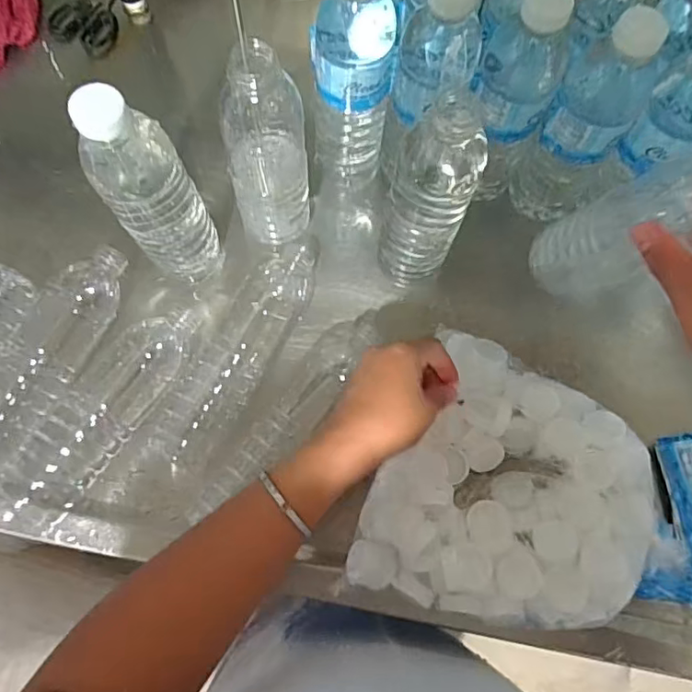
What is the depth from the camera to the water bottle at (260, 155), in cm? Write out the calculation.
Edge pixels: (256, 37), (273, 246)
True span across the line of sight ≈ 16.4 cm
Apparent span = √((273 − 256)² + (246 − 37)²) = 210 px
Focal length ≈ 570 px
Distance from the camera = focal length × true span ÷ apparent span = 570 × 16.4 ÷ 210 = 44.5 cm
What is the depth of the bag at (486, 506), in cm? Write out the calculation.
Edge pixels: (375, 474), (645, 565)
True span across the line of sight ≈ 22.3 cm
Apparent span = √((645 − 375)² + (565 − 474)²) = 285 px
Distance from the camera = focal length × true span ÷ apparent span = 570 × 22.3 ÷ 285 = 44.6 cm
